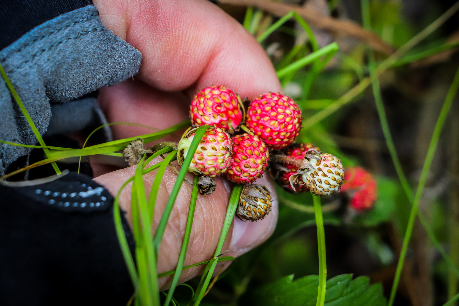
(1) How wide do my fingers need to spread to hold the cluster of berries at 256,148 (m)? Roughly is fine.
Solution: 0.03 metres
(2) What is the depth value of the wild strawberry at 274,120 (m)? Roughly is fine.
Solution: 0.07 metres
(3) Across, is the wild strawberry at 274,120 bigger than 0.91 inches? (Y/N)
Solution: N
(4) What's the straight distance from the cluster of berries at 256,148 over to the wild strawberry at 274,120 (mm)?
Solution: 8 millimetres
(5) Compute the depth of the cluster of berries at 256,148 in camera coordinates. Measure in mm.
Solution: 65 millimetres
